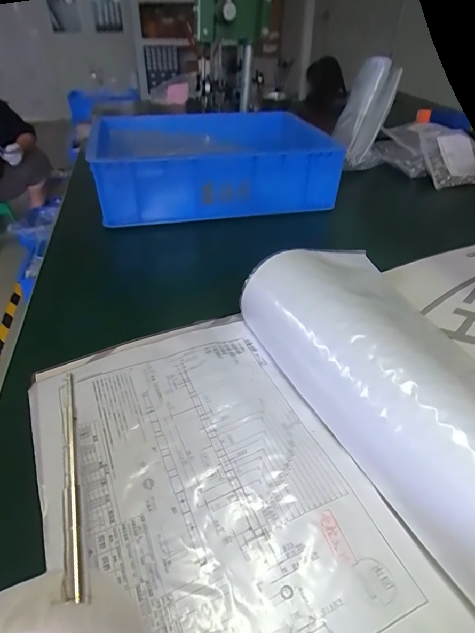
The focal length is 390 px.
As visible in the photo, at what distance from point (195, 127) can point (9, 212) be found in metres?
1.31

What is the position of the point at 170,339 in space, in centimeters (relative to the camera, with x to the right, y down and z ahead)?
(-6.8, 2.4, 39.7)

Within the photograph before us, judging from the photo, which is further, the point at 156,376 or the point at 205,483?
the point at 156,376

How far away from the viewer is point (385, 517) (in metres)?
0.27

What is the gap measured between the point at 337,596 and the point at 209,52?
120.7 cm

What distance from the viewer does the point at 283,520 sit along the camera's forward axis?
0.853 ft

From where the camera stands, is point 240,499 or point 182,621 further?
point 240,499

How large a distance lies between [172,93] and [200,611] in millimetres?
1391

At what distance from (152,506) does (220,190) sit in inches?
19.48

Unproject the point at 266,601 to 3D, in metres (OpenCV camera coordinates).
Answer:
(0.017, 0.164, 0.225)

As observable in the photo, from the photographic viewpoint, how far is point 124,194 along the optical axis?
0.61 meters

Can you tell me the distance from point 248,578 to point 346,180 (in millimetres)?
750

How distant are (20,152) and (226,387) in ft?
4.94

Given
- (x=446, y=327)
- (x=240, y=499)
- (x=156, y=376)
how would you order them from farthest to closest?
1. (x=446, y=327)
2. (x=156, y=376)
3. (x=240, y=499)

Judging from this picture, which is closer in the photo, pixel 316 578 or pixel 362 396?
pixel 316 578

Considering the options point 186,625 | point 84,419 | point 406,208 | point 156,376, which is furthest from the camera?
point 406,208

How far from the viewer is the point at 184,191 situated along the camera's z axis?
0.62 metres

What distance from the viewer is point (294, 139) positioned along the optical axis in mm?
745

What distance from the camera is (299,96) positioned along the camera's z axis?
142.7cm

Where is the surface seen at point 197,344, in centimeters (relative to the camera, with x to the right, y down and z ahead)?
(-4.0, 2.8, 38.6)

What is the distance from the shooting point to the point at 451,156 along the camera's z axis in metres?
0.78

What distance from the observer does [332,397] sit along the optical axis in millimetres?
302

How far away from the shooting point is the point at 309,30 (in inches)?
51.25
